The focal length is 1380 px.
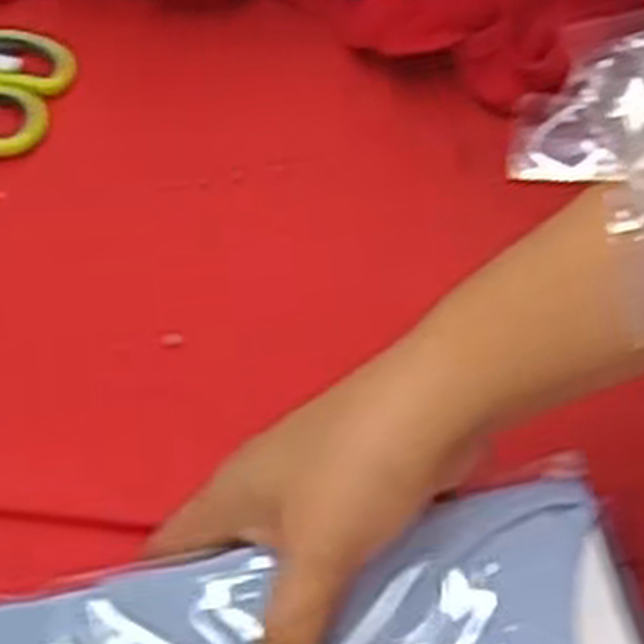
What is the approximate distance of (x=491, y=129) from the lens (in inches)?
26.70

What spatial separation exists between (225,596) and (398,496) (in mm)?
76

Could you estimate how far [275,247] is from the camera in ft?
2.15

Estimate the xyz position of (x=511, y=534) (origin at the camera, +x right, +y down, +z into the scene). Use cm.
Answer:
(6.8, 7.6, 50.7)

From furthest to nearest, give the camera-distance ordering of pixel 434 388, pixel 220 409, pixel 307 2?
pixel 307 2 > pixel 220 409 > pixel 434 388

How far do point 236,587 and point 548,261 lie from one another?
6.29 inches

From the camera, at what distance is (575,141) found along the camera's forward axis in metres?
0.37

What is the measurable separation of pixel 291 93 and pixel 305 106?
0.01m

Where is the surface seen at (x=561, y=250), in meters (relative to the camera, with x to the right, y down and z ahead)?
(0.081, -0.024, 0.468)

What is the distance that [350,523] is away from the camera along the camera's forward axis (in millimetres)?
471

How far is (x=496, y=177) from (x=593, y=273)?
0.708ft

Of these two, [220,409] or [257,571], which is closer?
[257,571]

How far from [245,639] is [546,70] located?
323 mm

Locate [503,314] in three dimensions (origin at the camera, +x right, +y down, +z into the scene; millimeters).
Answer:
(62, -3, 468)

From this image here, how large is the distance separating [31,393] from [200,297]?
0.09 metres

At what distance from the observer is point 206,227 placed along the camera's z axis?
0.66 metres

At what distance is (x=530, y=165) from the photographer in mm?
373

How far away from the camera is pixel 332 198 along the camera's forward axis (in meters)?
0.67

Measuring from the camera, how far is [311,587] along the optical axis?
18.62 inches

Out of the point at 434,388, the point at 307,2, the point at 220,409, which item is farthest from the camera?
the point at 307,2

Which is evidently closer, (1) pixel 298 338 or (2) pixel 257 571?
(2) pixel 257 571

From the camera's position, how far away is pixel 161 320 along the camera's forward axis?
0.64 m

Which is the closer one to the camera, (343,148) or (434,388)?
(434,388)
